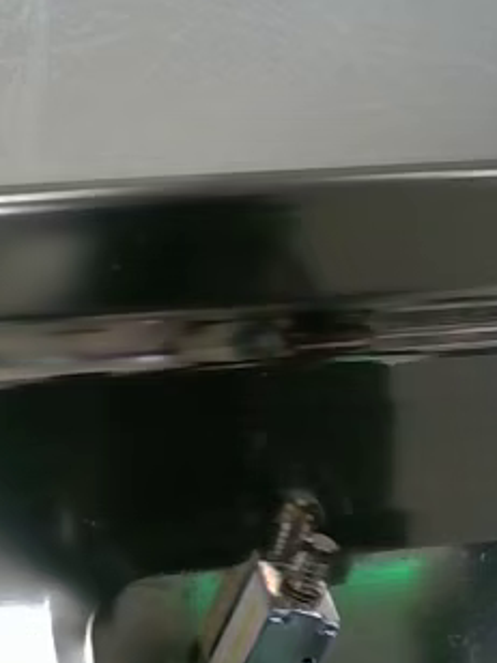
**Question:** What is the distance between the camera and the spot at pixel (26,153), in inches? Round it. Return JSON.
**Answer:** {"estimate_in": 4}

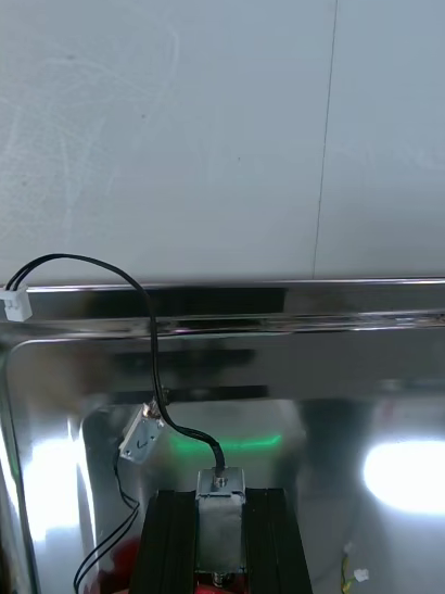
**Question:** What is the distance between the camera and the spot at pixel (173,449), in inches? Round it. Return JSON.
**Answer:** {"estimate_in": 7}

